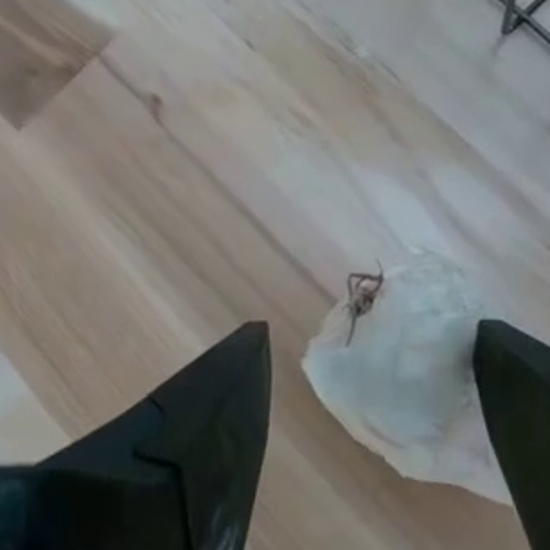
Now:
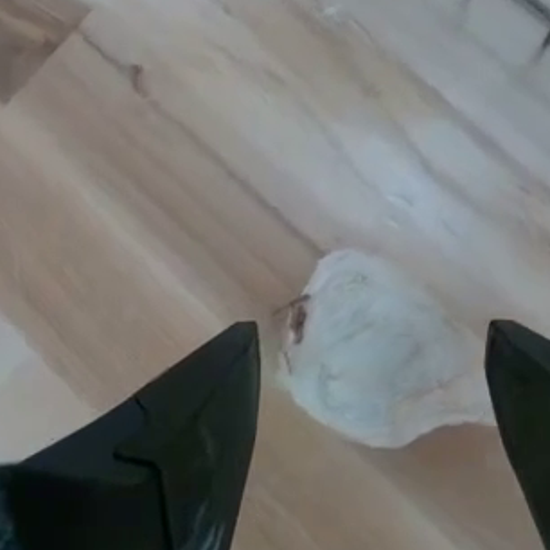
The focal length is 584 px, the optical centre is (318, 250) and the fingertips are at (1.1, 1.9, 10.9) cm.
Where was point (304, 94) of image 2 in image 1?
[328, 137]
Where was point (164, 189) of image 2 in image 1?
[175, 225]
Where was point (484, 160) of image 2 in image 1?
[511, 216]
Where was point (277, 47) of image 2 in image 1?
[302, 86]
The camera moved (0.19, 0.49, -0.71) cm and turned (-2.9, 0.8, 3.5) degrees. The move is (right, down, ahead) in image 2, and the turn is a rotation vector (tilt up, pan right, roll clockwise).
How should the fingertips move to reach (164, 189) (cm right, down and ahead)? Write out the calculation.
Match in image 1: (175, 225)
Lens distortion: small
Corrected for the turn = (175, 225) rotated by (2.9, -0.8, -3.5) degrees = (164, 204)
Disparity in y = 204 - 189 = 15 px
Pixels from centre = 204 - 250 = -46 px
Depth = (focal length * move down - pixels from centre * move ahead) / disparity = (584 * 0.49 - (-46) * (-0.71)) / 15 = (286.16 - 32.66) / 15 = 253.5 / 15 = 16.9 cm
Right of the camera = (x - centre x) * depth / focal length = (164 - 318) * 16.9 / 584 = -4.5 cm
Down from the camera = (y - centre y) * depth / focal length = (189 - 250) * 16.9 / 584 = -1.8 cm
From the fingertips = (right, down, depth) - fingertips = (-4.5, -1.8, 16.9) - (1.1, 1.9, 10.9) = (-5.6, -3.7, 6.0) cm
Between the fingers? no
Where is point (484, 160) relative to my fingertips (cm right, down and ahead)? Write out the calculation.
Match in image 1: (511, 216)
Lens distortion: small
Corrected for the turn = (511, 216) rotated by (2.9, -0.8, -3.5) degrees = (500, 175)
Disparity in x = 500 - 484 = 16 px
Pixels from centre = 500 - 318 = 182 px
Depth = (focal length * move right - pixels from centre * move ahead) / disparity = (584 * 0.19 - 182 * (-0.71)) / 16 = (110.96 - (-129.22)) / 16 = 240.18 / 16 = 15.0 cm
Right of the camera = (x - centre x) * depth / focal length = (484 - 318) * 15.0 / 584 = 4.3 cm
Down from the camera = (y - centre y) * depth / focal length = (160 - 250) * 15.0 / 584 = -2.3 cm
From the fingertips = (right, down, depth) - fingertips = (4.3, -2.3, 15.0) - (1.1, 1.9, 10.9) = (3.2, -4.2, 4.1) cm
Between the fingers? no
